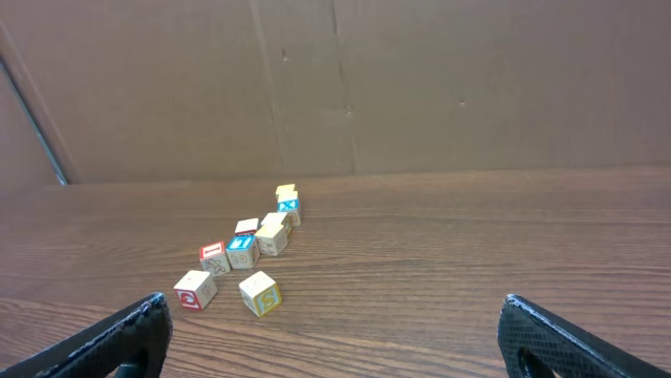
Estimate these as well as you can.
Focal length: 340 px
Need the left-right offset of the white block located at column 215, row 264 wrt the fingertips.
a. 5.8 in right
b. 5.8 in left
b
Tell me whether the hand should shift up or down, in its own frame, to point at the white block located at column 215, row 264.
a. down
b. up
a
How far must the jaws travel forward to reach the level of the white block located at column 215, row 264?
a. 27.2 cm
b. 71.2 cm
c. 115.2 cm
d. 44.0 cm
a
